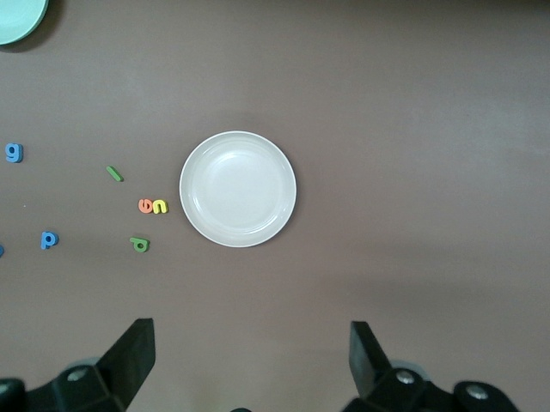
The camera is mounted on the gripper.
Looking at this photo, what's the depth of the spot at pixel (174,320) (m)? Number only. 0.635
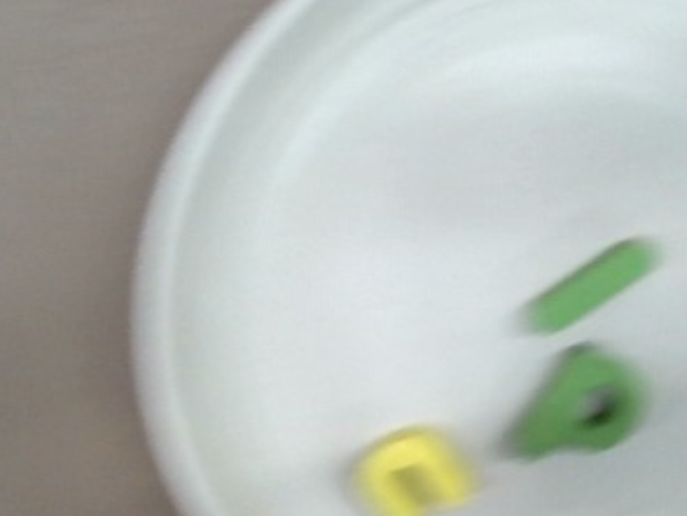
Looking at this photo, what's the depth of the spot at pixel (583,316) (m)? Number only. 0.218
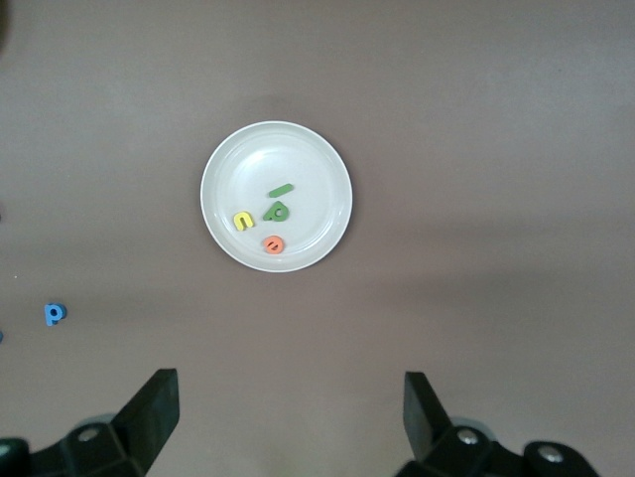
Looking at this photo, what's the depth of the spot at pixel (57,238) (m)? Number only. 0.543
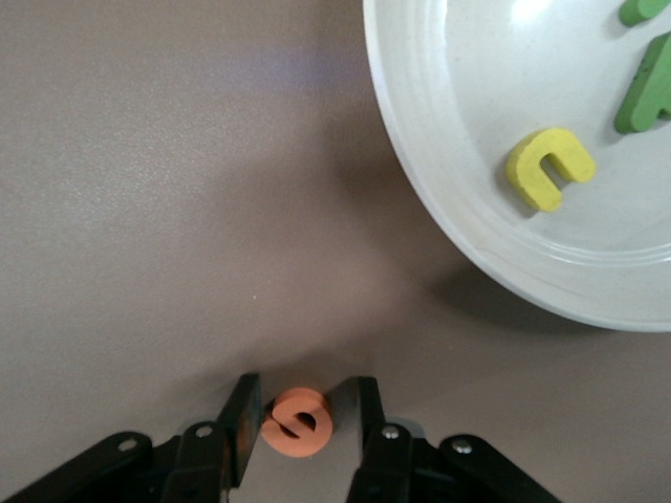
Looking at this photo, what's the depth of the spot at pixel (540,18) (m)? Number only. 0.130
